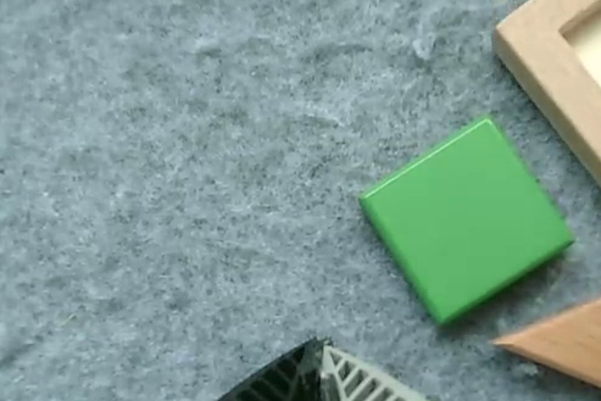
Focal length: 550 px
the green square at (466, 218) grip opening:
0.035 m
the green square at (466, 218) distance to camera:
0.122 m
